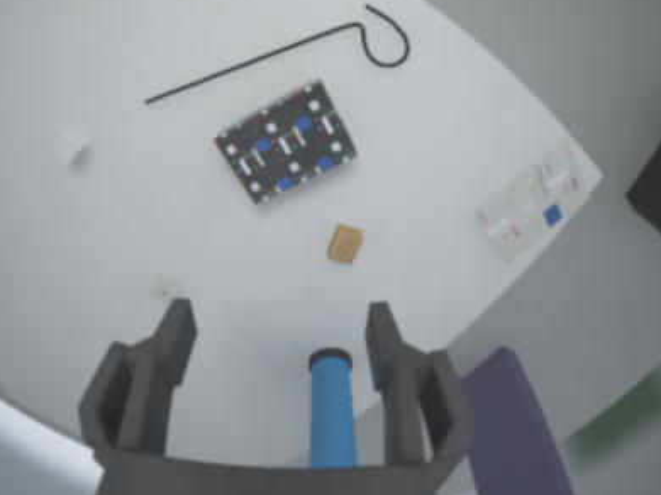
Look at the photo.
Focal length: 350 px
Of the box located at column 287, row 141 and the block located at column 344, row 244, the lower depth value goes to the box.
Of pixel column 492, row 470 and pixel column 55, row 41, the lower depth value goes to pixel column 55, row 41.
Of pixel column 51, row 39 and pixel column 622, row 255, the lower depth value goes to pixel column 51, row 39.
Of pixel column 188, row 168 and pixel column 656, row 75, the lower depth value goes to pixel column 188, row 168.
Looking through the camera, pixel column 195, row 134 is about 42.5 centimeters away.
As the crow flies, pixel column 55, row 41 to the box located at column 287, row 141 is 38.0 centimeters.
The direct distance between pixel column 195, row 134 and the block located at column 344, row 244 works out to 26.0 centimeters.
